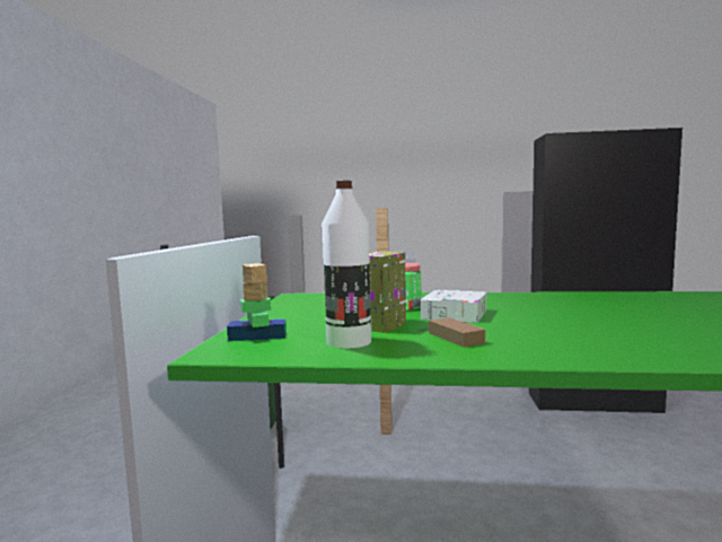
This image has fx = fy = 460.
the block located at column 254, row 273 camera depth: 92 cm.
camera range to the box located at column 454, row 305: 105 cm.
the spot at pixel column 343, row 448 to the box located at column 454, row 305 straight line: 152 cm.
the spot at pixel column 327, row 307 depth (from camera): 88 cm.
